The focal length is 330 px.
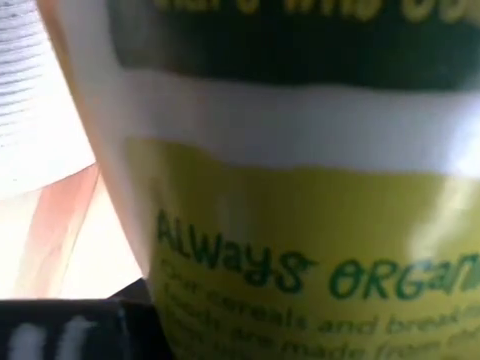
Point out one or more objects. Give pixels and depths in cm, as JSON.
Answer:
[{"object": "cereal box", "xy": [325, 201], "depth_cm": 5.0}]

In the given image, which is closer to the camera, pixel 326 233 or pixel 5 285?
pixel 326 233

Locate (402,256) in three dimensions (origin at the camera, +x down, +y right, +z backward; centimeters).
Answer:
(1.2, 2.6, -5.1)

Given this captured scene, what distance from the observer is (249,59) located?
0.157 feet

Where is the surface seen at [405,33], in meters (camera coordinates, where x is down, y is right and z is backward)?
(-0.021, 0.023, -0.045)

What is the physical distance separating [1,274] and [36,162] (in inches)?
3.16

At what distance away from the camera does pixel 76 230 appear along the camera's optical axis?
0.263 metres

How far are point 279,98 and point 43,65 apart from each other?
0.225 metres

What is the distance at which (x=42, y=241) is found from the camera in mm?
242

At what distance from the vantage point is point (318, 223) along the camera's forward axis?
0.166 ft

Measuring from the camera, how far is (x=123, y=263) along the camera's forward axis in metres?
0.312

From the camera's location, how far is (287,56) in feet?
0.153

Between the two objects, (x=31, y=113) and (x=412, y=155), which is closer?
(x=412, y=155)

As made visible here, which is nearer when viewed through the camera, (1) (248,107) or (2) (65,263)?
(1) (248,107)

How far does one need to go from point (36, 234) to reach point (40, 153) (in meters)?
0.060

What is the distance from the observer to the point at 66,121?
0.779 ft

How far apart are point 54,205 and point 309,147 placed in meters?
0.247

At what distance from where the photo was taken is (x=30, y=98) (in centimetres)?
21.4
